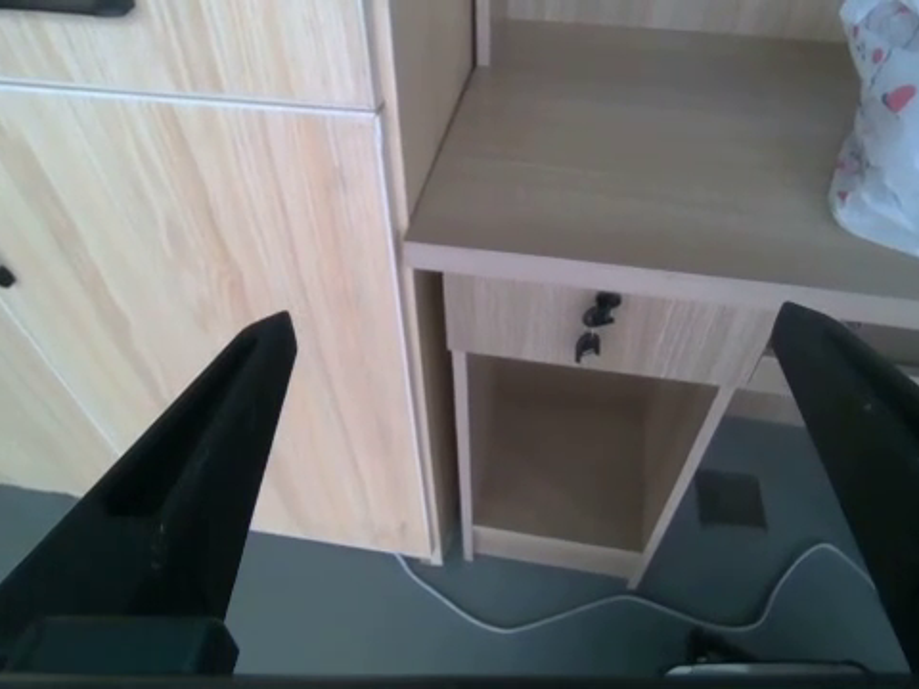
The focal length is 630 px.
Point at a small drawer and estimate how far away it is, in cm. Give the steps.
Pixel: (674, 341)
Opposite edges: (446, 313), (760, 350)
Size in the image = sqrt((760 - 446)**2 + (350 - 313)**2) = 316 px
Physical size ~ 28.5 cm
Distance = focal length * physical size / size in the image = 630 * 28.5 / 316 = 56.8 cm
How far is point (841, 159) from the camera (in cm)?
55.9
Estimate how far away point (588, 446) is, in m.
1.042
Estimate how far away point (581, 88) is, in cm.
67.0
